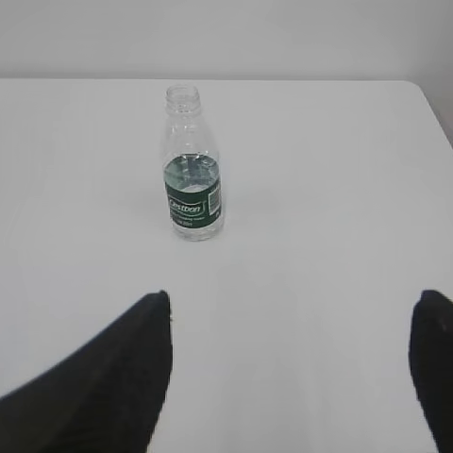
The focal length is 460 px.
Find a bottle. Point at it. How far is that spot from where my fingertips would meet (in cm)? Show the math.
Where the fingertips would meet: at (288, 306), depth ≈ 12.1 cm
Bottle: at (189, 156), depth ≈ 43.8 cm
Ahead = object depth − fingertip depth = 43.8 − 12.1 = 31.7 cm
Right of the fingertips ≈ -9.7 cm
Down from the fingertips ≈ -7.6 cm
Straight-line distance = √(ahead² + right² + down²) = √(31.7² + (-9.7)² + (-7.6)²) = 34.0 cm
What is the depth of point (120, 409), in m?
0.087
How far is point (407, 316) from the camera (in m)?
0.441
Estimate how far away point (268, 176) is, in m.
0.580
